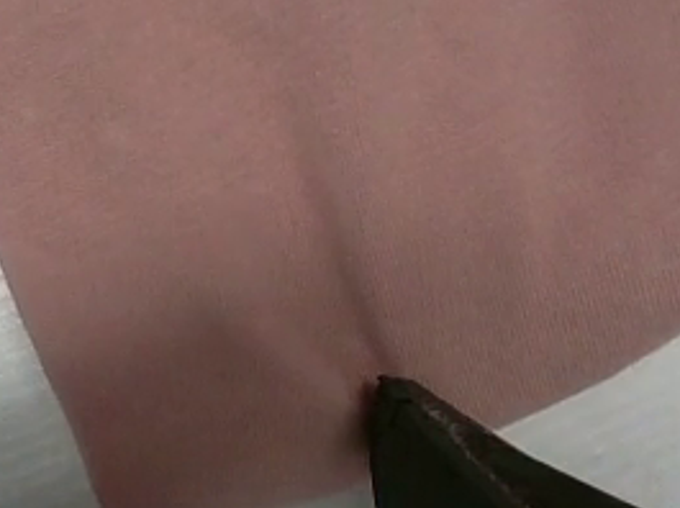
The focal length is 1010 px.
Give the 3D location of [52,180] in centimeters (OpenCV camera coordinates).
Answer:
(-4.4, -1.1, 15.0)

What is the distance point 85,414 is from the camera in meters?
0.15

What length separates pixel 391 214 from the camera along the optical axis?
0.16 m

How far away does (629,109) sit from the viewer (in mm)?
165

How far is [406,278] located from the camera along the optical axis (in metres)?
0.16

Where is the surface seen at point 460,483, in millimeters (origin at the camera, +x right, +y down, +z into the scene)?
(12, 24, 108)

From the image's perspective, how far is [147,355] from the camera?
0.493ft

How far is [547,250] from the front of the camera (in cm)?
16.1

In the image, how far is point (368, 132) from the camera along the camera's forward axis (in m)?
0.16

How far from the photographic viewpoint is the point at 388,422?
14.1cm

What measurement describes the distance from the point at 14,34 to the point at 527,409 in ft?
0.32

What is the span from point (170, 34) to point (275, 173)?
0.088 ft

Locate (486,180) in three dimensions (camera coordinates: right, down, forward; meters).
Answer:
(0.022, -0.011, 0.162)

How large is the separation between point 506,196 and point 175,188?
5.1cm

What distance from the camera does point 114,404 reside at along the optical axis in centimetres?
14.9

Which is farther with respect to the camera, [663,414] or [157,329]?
[663,414]

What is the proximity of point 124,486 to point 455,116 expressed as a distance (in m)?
0.08

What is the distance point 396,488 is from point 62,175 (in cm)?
6.7
